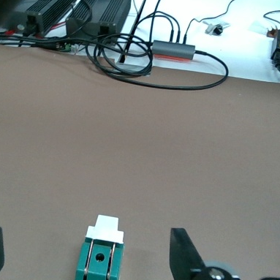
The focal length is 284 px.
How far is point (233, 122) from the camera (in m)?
0.49
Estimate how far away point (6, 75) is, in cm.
56.8
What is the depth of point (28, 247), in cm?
32.8
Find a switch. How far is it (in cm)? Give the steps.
Pixel: (99, 266)
Edge pixels: (77, 262), (119, 269)
Size in the image = √((119 - 77)² + (269 - 262)²) = 43 px
Real size ≈ 4.1 cm
Distance from the camera = focal length · real size / size in the image = 284 · 4.1 / 43 = 27.1 cm
